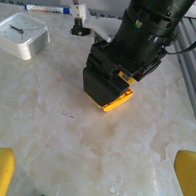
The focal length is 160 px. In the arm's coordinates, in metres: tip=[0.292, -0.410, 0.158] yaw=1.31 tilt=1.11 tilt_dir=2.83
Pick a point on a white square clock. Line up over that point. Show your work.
White square clock: at (21, 34)
Going straight down, the gripper lands at: (83, 191)
Gap right in the image ≈ -0.139 m
Gap up in the image ≈ 0.268 m
Image right, in the arm's axes = (cos(yaw), sin(yaw)) = (cos(1.31), sin(1.31)) = (0.258, 0.966)
Image up, in the arm's axes = (-sin(yaw), cos(yaw)) = (-0.966, 0.258)
Move = gap right · image right + gap up · image up = -0.139 · (0.258, 0.966) + 0.268 · (-0.966, 0.258) = (-0.295, -0.065) m
New position = tip + move = (0.292, -0.410) + (-0.295, -0.065) = (-0.003, -0.475) m
Distance to move = √((-0.295)² + (-0.065)²) = 0.302 m
Lined up before moving (within 0.02 m)? 0.302 ≥ 0.02, so no
